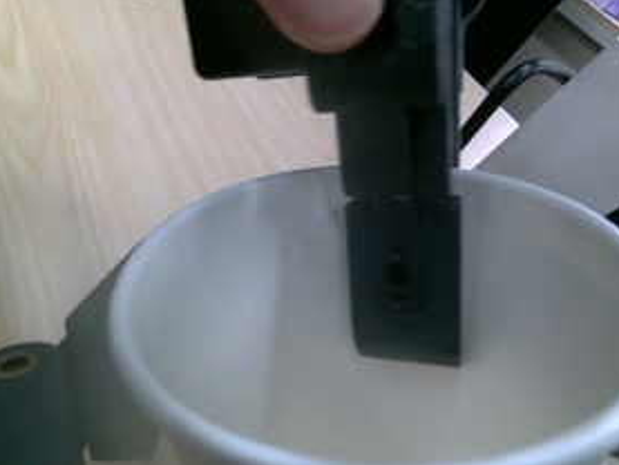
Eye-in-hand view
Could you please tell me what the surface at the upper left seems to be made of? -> Light wood or wood-effect laminate
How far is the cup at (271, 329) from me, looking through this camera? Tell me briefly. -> About 9.7 cm.
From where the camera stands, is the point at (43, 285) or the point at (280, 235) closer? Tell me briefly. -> Looks like the point at (280, 235).
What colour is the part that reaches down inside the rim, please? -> It is black.
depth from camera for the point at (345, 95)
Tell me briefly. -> Estimated at 7.4 cm.
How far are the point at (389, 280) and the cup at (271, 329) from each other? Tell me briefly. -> Around 2.9 cm, point to point.
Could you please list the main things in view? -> A large round open container, a dark gripper-like device reaching into it, part of a finger, a table surface and a dark cable are in view.
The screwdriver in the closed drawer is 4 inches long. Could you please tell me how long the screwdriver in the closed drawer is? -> The screwdriver is 4 inches long.
